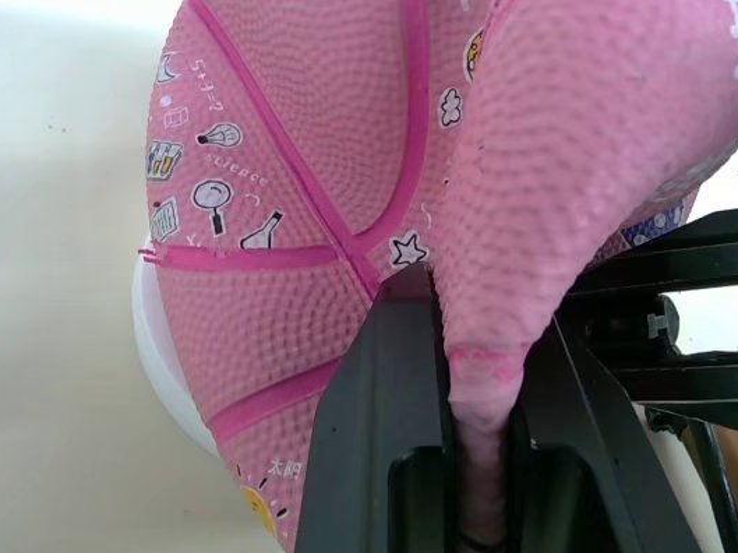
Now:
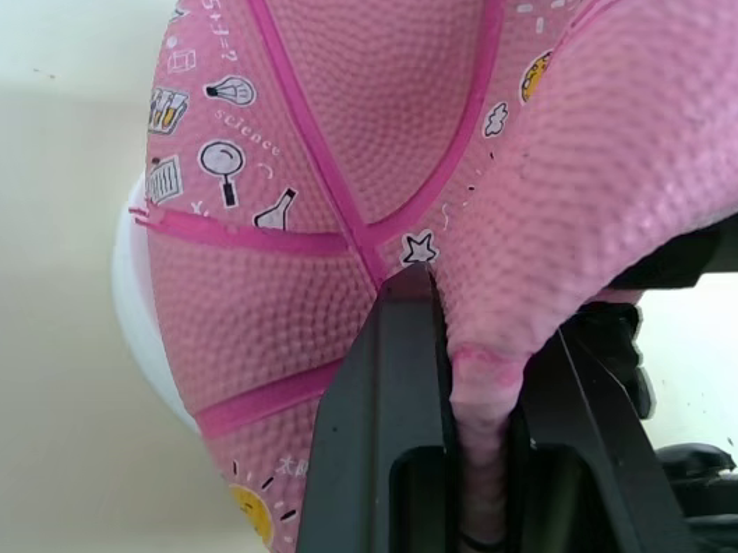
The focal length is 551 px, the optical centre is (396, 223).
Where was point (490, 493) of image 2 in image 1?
on the gripper
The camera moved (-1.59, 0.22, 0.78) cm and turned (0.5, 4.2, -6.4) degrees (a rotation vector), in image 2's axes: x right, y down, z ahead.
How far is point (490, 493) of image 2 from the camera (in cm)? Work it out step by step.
Same point in image 1: it moves with the camera, so can't triangulate
Depth by eye ~ 6.3 cm
